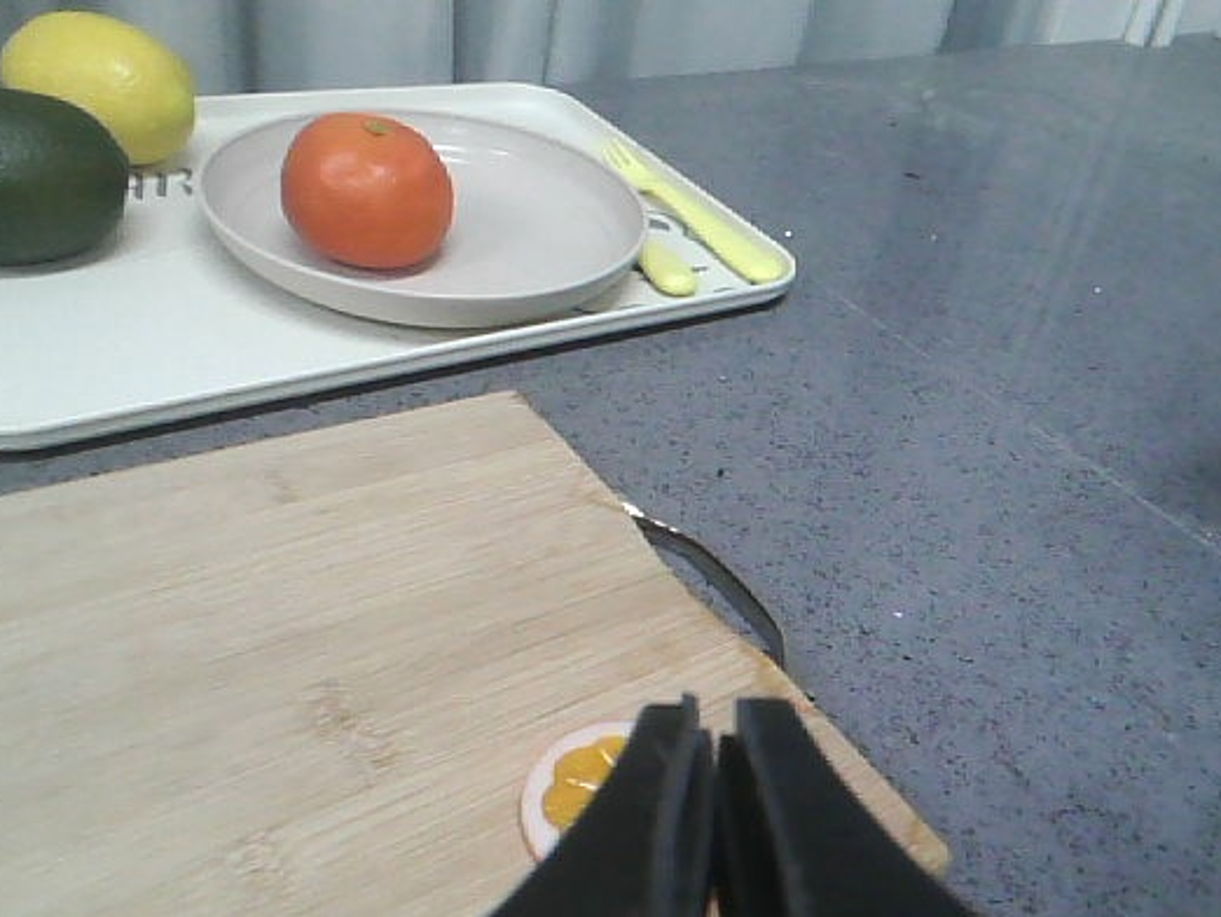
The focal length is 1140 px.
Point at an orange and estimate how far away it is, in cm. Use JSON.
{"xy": [368, 188], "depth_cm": 47.1}
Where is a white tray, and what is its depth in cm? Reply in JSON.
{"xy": [155, 333], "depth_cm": 44.6}
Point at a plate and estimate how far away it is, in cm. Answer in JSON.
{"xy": [550, 228], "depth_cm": 58.1}
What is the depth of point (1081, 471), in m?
0.493
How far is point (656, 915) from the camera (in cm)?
7.8
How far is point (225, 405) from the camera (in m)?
0.411
